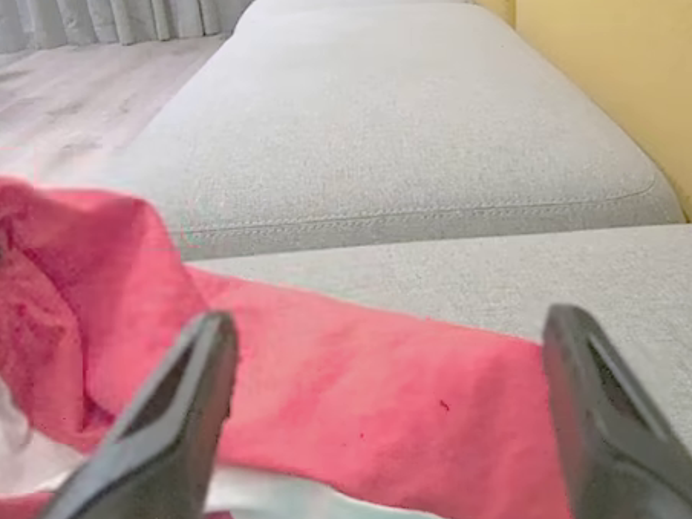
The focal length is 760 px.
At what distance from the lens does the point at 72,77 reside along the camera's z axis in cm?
303.1

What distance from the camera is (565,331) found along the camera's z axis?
0.322ft

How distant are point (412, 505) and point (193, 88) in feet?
3.101

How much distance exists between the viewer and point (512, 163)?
0.661 metres

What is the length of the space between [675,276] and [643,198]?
26.3 centimetres

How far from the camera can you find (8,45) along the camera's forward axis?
12.368 feet

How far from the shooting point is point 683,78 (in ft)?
2.251

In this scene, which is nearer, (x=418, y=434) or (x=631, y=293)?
(x=418, y=434)

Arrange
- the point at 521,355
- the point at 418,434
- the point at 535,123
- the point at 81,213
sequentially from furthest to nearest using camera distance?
the point at 535,123 > the point at 81,213 > the point at 521,355 > the point at 418,434

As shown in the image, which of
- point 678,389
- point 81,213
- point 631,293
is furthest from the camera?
point 631,293

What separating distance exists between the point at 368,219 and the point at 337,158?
0.298ft

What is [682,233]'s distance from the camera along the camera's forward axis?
0.464 metres

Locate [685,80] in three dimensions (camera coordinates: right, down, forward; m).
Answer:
(0.310, -0.164, 0.679)

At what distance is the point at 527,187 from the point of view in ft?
2.083

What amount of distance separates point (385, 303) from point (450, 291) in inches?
1.45

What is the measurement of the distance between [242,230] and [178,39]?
3325 mm

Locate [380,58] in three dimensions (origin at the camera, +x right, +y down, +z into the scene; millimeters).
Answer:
(46, -269, 1016)

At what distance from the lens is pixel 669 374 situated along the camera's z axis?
0.313 m

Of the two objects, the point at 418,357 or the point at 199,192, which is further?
the point at 199,192

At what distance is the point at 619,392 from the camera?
0.088 meters

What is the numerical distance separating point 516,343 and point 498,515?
0.187ft

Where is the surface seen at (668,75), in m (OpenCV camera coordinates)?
(0.313, -0.179, 0.723)

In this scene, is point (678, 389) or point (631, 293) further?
point (631, 293)
